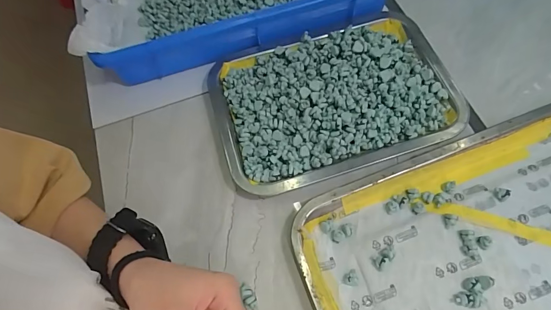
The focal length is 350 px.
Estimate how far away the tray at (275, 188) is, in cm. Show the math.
Endpoints: (220, 143), (450, 74)
True span ≈ 26.6 cm
Span in pixels = √((450 − 220)² + (143 − 74)²) = 240 px
Depth = focal length × true span ÷ span in pixels = 350 × 26.6 ÷ 240 = 38.8 cm
